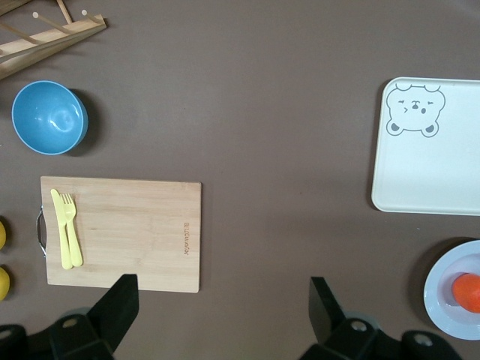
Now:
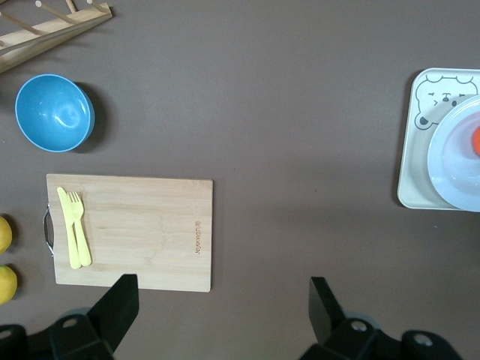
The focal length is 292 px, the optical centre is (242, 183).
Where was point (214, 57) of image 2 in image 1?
[202, 65]
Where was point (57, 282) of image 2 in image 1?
[48, 283]
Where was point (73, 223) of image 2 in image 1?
[65, 225]
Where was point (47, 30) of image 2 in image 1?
[44, 39]
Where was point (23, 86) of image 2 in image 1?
[20, 92]
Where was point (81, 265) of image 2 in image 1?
[72, 266]
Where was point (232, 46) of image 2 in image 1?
[219, 55]
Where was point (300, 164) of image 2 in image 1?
[285, 167]
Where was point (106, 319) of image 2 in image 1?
on the gripper
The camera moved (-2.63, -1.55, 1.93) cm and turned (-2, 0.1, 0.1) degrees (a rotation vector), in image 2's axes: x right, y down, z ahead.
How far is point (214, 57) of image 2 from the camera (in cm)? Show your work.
In image 1: (202, 65)
Lens distortion: small
Corrected for the turn = (202, 65) rotated by (2, -0.1, -0.1) degrees = (201, 53)
Shift in x = 201 - 214 = -13 px
Pixels from centre = 201 - 242 = -41 px
Depth = (focal length * move right - pixels from centre * move ahead) / shift = (292 * (-2.63) - (-41) * 1.93) / (-13) = (-767.96 - (-79.13)) / (-13) = -688.83 / (-13) = 53.0 cm
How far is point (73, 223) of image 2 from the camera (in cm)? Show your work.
In image 1: (65, 225)
Lens distortion: small
Corrected for the turn = (65, 225) rotated by (2, -0.1, -0.1) degrees = (65, 215)
Shift in x = 65 - 73 = -8 px, too small to triangulate
Depth by eye ≈ 58.1 cm
